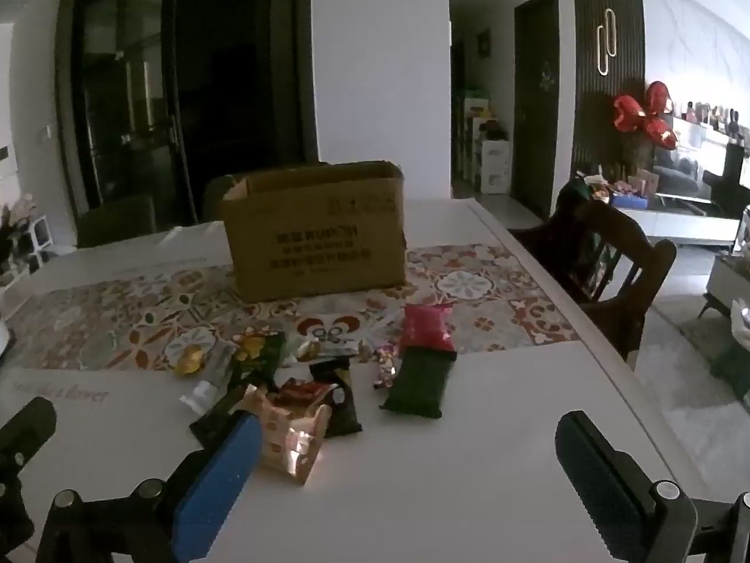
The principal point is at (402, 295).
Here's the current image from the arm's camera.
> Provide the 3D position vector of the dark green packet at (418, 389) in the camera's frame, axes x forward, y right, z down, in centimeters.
(30.6, 0.8, 7.3)
